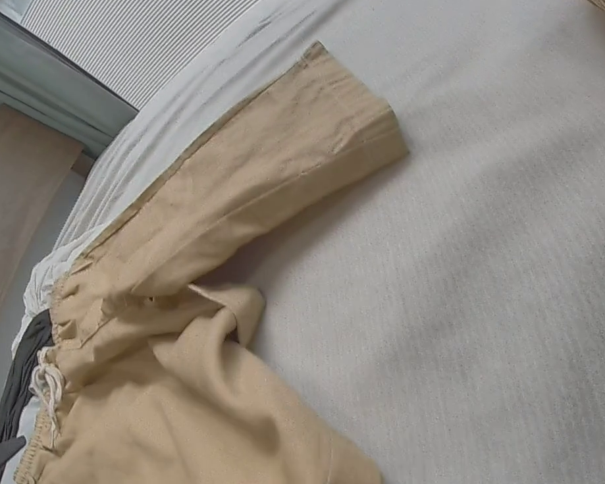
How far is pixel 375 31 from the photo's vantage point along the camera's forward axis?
0.971 feet

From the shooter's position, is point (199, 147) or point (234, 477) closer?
point (234, 477)

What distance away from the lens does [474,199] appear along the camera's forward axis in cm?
13.6

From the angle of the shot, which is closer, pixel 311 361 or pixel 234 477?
pixel 234 477

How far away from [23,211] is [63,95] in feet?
1.471

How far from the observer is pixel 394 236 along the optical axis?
0.155 m

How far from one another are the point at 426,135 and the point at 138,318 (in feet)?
0.687

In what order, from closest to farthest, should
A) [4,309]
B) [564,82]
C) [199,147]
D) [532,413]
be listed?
[532,413] → [564,82] → [199,147] → [4,309]

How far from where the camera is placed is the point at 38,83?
102.9 centimetres

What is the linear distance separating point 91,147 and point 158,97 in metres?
0.446

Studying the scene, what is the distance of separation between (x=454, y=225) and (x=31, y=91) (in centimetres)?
148.3

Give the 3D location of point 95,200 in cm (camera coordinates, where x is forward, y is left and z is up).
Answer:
(74.7, 48.2, 11.7)

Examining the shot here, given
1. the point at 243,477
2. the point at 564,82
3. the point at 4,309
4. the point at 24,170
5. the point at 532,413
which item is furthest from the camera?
the point at 24,170

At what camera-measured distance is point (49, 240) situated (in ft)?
3.457

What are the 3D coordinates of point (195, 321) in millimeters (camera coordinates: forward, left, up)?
(183, 60, -42)

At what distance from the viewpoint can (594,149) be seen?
0.109 metres

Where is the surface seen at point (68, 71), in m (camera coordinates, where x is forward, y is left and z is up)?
(1.070, 0.818, 0.658)

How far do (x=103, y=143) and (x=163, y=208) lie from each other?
1.150 metres

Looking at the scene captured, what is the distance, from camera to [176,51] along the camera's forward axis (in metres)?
1.148

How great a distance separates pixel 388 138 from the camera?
177 mm

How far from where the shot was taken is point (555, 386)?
0.081m

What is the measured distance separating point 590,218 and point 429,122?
10.2 cm
